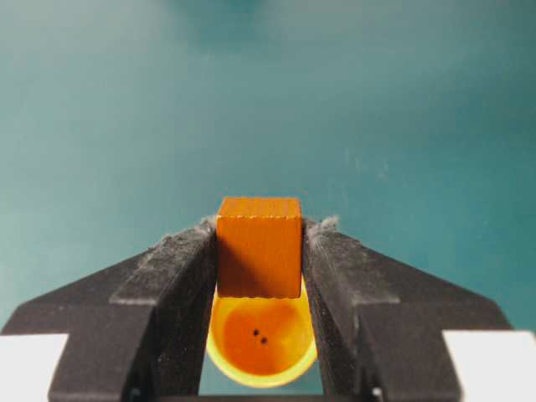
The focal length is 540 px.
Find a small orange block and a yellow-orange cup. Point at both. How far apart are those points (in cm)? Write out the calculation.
Small orange block: pixel (257, 229), depth ≈ 13.8 cm
Yellow-orange cup: pixel (261, 338), depth ≈ 32.4 cm
Difference in the image plane ≈ 7.2 cm
Depth difference = 32.4 - 13.8 = 18.6 cm
Distance = sqrt(difference in the image plane^2 + depth difference^2) = sqrt(7.2^2 + 18.6^2) = 19.9 cm
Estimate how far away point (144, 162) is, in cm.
36.7
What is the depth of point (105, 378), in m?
0.08
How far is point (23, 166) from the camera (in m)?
0.36
